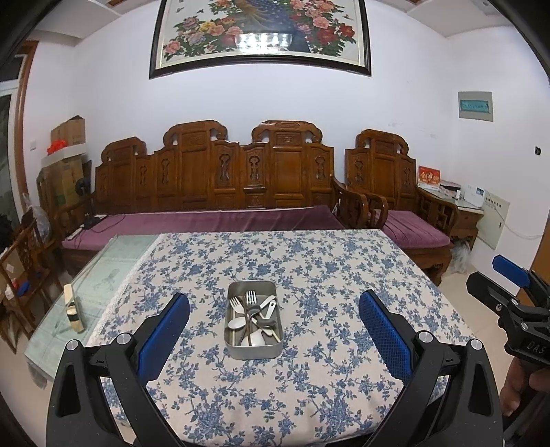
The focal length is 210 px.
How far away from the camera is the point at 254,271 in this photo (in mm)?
682

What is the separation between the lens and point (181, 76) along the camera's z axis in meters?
1.20

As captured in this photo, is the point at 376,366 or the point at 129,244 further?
the point at 129,244

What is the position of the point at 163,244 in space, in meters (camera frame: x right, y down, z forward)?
(-0.480, 0.048, 0.819)

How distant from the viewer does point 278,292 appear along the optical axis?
59.5cm

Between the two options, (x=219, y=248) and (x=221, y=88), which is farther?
(x=221, y=88)

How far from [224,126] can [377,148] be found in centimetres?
122.6

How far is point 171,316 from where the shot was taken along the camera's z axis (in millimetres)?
89

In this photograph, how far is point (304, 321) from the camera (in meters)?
0.49

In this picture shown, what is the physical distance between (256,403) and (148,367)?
0.35m

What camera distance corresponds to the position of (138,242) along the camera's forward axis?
0.83 meters

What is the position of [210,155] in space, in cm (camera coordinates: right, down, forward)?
(-48.0, -58.7, 145.4)

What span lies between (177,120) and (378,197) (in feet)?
5.03

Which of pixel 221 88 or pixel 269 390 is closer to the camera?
pixel 269 390

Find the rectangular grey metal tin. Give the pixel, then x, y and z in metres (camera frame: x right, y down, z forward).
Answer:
(253, 349), at (-0.042, 0.230, 0.375)

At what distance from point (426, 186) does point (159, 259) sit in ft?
6.79

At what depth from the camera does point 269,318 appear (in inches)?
18.78

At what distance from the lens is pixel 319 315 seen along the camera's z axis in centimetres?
51.1
